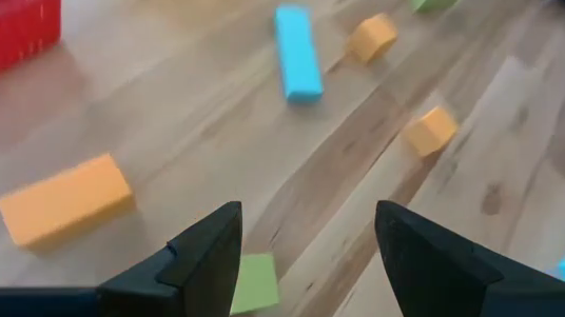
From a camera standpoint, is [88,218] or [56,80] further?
[56,80]

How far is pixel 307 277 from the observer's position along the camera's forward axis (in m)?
0.242

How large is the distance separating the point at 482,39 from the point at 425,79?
0.124 metres

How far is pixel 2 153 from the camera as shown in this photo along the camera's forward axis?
210 millimetres

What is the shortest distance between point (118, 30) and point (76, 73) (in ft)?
0.161

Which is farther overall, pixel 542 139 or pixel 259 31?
pixel 542 139

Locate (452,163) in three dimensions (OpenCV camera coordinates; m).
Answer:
(0.161, 0.005, 0.322)

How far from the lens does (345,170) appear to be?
28.2 cm

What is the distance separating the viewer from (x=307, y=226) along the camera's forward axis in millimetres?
255

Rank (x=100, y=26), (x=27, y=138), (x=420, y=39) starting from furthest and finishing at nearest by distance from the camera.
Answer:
(x=420, y=39) > (x=100, y=26) > (x=27, y=138)

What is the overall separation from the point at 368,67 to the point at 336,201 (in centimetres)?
14.3

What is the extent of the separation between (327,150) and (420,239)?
0.679 feet

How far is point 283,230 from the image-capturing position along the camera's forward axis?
9.78 inches

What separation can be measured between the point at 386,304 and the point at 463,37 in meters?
0.318

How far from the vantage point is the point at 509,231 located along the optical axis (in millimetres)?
314

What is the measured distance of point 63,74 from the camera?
238 millimetres

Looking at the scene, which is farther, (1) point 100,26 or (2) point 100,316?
(1) point 100,26

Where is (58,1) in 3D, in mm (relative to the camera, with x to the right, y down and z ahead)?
(-137, -96, 207)

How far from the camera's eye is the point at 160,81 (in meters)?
0.259

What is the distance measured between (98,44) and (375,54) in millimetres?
239

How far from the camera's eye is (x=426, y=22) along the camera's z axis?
15.12 inches

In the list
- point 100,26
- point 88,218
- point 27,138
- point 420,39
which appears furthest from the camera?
point 420,39

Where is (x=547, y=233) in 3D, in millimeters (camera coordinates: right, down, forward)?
(257, 73, 327)
